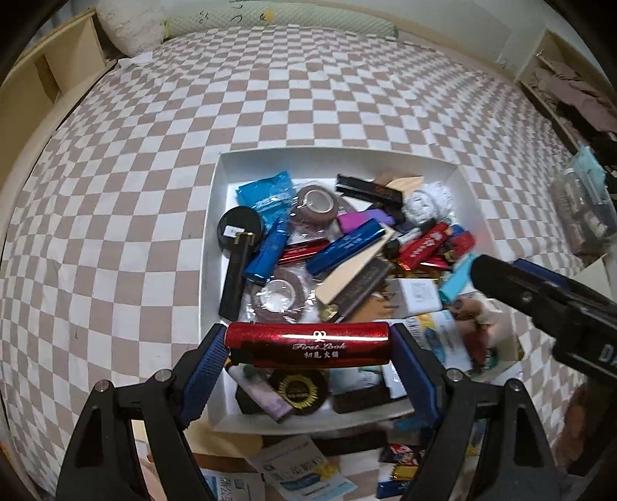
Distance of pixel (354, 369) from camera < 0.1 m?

Nope.

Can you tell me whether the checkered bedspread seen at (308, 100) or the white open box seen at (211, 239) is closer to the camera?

The white open box.

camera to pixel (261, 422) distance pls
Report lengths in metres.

Around 0.157 m.

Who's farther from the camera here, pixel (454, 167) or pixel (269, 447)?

Pixel (454, 167).

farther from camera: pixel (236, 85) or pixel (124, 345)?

Pixel (236, 85).

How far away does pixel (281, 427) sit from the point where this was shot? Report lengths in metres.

Around 0.148 m.

